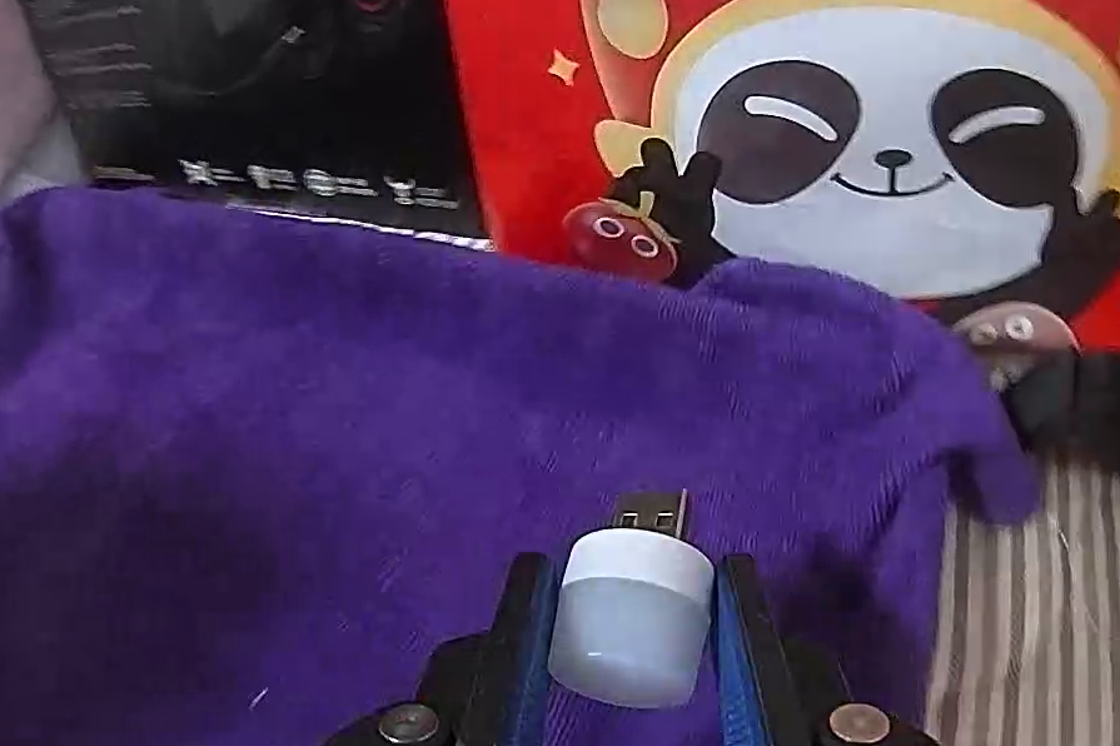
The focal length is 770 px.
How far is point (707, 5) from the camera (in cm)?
15.7
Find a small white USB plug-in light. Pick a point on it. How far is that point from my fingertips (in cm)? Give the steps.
Where the fingertips would meet: pixel (641, 593), depth ≈ 12.9 cm
Small white USB plug-in light: pixel (628, 640), depth ≈ 10.6 cm
Forward = object depth - fingertip depth = 10.6 - 12.9 = -2.3 cm
Right of the fingertips ≈ -0.2 cm
Down from the fingertips ≈ 0.0 cm
Straight-line distance = sqrt(forward^2 + right^2 + down^2) = sqrt((-2.3)^2 + (-0.2)^2 + 0.0^2) = 2.3 cm
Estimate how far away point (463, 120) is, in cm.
22.1
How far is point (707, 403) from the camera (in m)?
0.185
